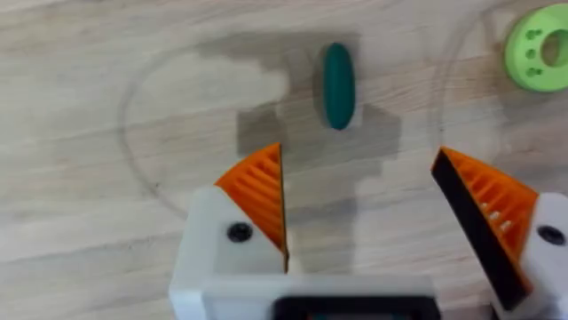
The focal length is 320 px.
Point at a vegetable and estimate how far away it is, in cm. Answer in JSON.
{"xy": [337, 73], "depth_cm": 34.3}
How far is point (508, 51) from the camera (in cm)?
36.7
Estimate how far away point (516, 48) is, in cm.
35.8
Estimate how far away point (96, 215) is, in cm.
38.5
